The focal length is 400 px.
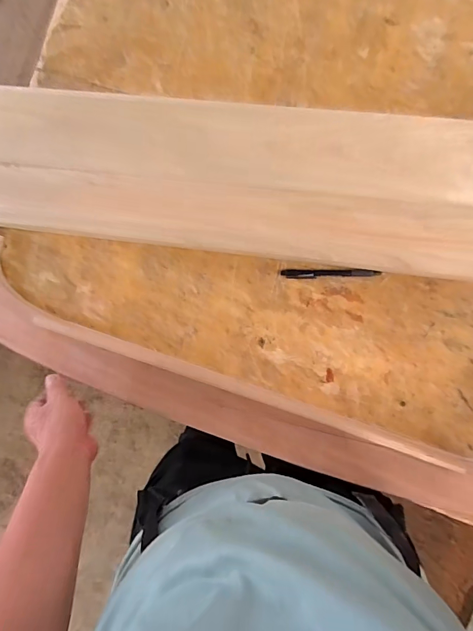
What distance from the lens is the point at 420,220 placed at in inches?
19.77

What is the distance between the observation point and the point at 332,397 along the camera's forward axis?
21.71 inches

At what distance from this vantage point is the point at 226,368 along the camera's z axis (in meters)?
0.57

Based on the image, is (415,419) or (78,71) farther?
(78,71)

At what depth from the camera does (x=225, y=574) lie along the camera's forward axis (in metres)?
0.27

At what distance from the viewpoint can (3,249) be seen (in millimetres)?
602

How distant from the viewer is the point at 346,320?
0.55 metres

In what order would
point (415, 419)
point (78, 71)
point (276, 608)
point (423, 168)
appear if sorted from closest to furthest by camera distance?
point (276, 608)
point (423, 168)
point (415, 419)
point (78, 71)

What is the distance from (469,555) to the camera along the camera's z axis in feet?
4.25

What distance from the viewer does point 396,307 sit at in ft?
1.80

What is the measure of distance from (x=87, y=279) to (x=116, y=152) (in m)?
0.18

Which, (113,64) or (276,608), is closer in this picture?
(276,608)

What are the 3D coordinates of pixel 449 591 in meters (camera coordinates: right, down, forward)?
(0.694, 0.899, 1.311)

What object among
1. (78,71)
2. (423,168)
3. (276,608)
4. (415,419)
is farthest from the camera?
(78,71)

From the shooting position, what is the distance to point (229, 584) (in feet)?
0.85

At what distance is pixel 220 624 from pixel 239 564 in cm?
3.9

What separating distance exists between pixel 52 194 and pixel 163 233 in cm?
16.6

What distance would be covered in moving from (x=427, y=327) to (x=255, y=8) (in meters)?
0.51

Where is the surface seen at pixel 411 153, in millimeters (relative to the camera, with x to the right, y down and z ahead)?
(212, -196, 487)

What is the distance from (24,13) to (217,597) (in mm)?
789

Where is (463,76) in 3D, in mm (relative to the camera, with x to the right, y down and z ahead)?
(309, -325, 546)

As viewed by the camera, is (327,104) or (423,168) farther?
(327,104)

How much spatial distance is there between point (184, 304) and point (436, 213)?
0.35 m
